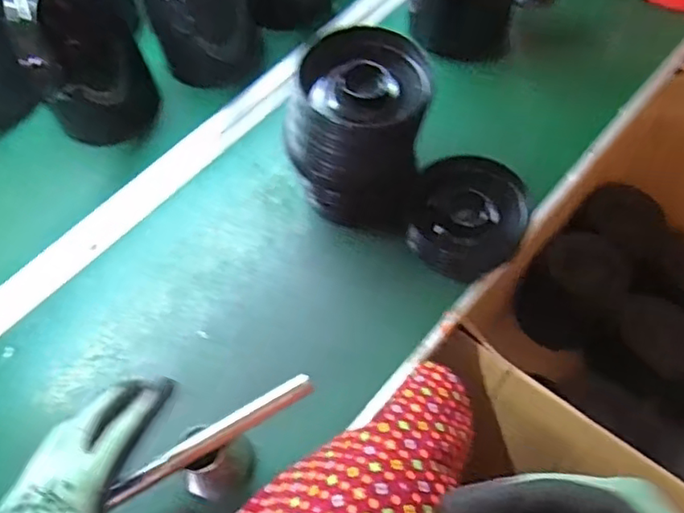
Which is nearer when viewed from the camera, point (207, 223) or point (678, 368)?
point (207, 223)

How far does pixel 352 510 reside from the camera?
1.261ft

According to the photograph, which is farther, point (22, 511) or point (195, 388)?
point (195, 388)

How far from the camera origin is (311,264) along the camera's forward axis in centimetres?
63.2

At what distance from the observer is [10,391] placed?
1.842ft

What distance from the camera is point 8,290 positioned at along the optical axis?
0.609 m

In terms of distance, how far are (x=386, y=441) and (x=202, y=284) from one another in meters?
0.272

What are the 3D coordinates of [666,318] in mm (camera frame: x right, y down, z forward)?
(460, 87, 829)

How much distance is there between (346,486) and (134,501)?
17.1 cm

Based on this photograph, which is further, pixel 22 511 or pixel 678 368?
pixel 678 368

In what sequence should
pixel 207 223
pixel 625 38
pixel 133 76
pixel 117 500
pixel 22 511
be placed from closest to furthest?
pixel 22 511 < pixel 117 500 < pixel 207 223 < pixel 133 76 < pixel 625 38

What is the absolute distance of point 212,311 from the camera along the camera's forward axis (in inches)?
23.13

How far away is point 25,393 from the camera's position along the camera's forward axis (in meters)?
0.560

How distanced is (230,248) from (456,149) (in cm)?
28.5

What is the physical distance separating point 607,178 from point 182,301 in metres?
0.673

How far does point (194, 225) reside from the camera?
2.086 feet

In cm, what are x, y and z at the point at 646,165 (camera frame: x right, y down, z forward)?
(45.0, -13.5, 86.6)

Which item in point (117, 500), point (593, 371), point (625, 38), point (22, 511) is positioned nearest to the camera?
point (22, 511)

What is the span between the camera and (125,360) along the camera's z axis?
571 mm

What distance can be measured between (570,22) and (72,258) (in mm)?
697

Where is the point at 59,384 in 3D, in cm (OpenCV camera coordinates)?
(-27.0, 12.3, 56.0)

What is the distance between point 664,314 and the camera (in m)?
0.833

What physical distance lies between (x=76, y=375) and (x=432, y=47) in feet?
1.838
